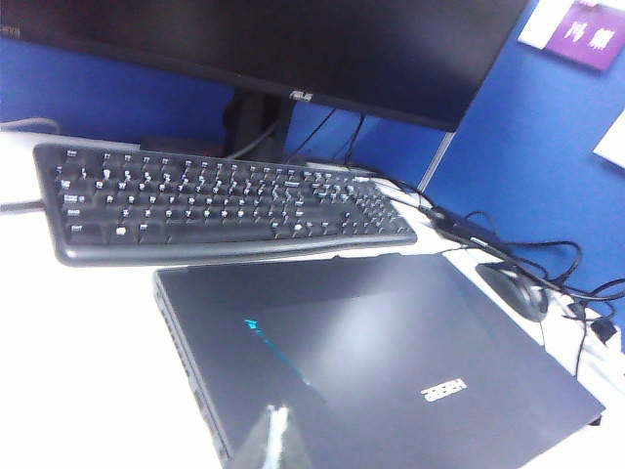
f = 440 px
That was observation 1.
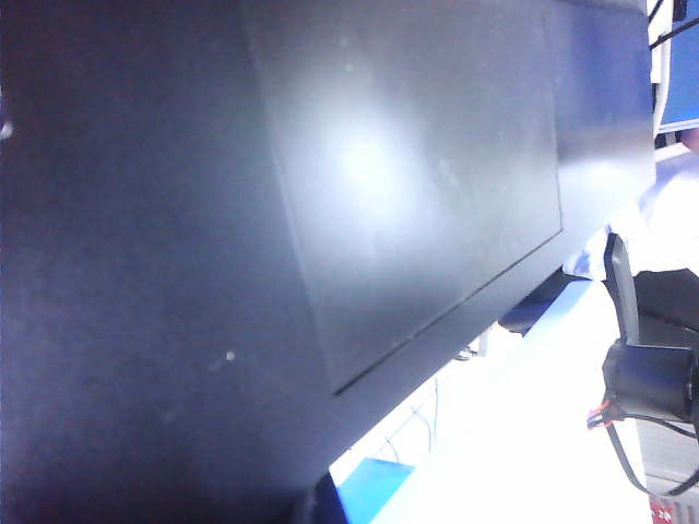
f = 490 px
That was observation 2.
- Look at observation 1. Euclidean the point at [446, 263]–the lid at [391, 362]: 0.223m
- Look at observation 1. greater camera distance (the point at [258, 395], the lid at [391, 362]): the lid at [391, 362]
